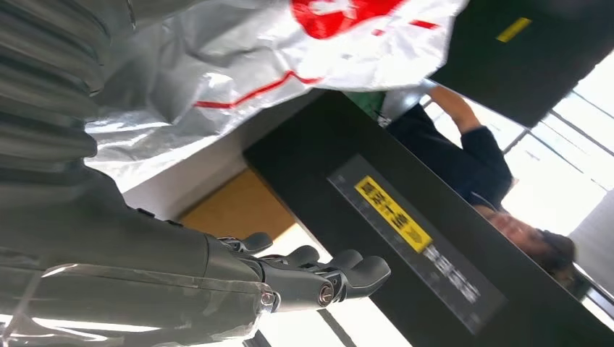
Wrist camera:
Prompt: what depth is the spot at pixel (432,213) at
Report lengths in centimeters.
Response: I'd say 32.7 centimeters.

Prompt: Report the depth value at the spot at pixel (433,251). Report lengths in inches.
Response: Maybe 12.3 inches.

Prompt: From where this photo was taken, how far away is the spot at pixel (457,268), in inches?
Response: I'd say 12.0 inches.

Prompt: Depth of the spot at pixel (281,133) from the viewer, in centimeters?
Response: Its depth is about 37.3 centimeters.

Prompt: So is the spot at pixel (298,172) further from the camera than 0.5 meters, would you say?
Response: no

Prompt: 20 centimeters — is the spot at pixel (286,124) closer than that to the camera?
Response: no

